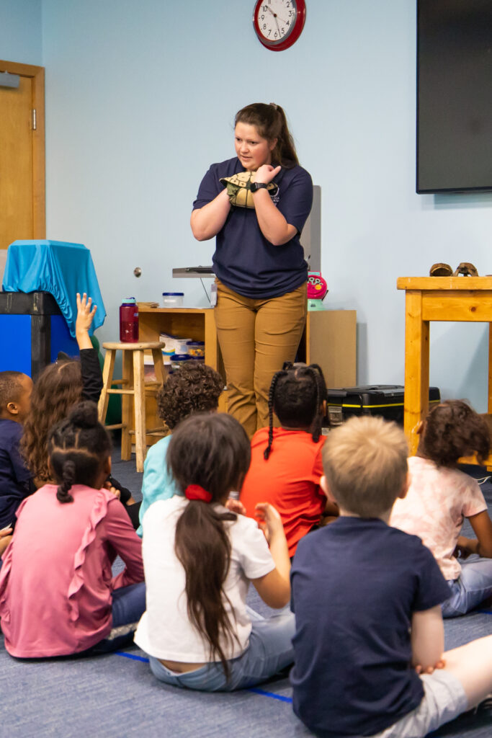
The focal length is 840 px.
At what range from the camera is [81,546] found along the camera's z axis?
163cm

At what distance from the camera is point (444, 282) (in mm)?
2602

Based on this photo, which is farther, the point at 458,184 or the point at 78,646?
the point at 458,184

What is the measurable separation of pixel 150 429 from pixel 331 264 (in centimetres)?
118

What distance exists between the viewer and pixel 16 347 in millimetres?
3650

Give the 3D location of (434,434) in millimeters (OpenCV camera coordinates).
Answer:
(415, 144, 1860)

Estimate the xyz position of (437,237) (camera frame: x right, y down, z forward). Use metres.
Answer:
(0.84, -0.58, 3.69)

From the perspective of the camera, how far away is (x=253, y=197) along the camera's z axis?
2.61m

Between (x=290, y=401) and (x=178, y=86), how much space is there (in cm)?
302

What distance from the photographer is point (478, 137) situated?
11.5ft

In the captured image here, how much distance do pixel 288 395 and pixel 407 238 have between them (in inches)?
75.4

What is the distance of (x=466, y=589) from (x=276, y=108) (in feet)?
5.15

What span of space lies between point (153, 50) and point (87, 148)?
28.4 inches

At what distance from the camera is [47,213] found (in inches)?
209

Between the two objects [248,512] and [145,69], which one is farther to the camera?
[145,69]

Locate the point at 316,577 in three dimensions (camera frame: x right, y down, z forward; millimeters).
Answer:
(106, 315, 1271)

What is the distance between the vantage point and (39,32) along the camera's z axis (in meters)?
5.21

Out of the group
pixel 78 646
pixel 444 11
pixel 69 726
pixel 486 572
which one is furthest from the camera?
pixel 444 11

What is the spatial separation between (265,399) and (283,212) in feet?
1.97

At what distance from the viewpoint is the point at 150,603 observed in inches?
58.4

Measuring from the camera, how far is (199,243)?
4.55m

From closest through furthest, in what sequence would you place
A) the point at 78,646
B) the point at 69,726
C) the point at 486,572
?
the point at 69,726
the point at 78,646
the point at 486,572

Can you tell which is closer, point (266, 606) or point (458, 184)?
point (266, 606)
